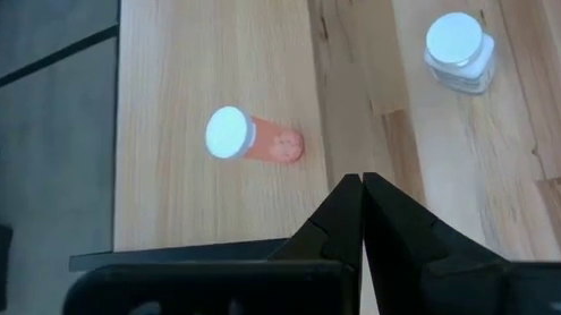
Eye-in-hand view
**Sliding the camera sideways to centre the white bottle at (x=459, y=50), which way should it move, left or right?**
right

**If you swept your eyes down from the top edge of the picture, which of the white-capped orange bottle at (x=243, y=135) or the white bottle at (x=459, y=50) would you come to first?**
the white bottle

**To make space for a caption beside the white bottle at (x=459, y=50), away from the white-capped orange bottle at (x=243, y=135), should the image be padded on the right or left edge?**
right

